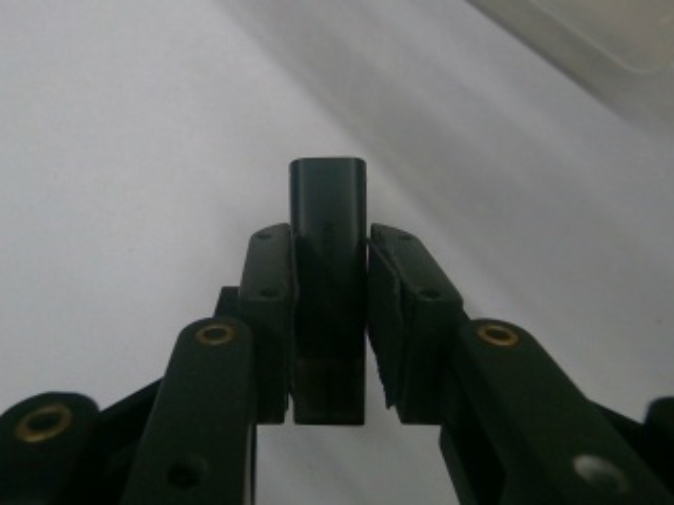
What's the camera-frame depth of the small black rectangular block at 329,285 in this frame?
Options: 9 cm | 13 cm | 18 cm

9 cm

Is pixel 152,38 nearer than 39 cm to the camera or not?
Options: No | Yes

Yes

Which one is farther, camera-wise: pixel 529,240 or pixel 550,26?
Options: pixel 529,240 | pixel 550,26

pixel 550,26

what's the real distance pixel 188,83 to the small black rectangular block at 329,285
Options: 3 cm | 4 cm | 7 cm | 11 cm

11 cm

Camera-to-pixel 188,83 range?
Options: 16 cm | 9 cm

16 cm

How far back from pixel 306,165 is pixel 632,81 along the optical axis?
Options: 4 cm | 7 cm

7 cm

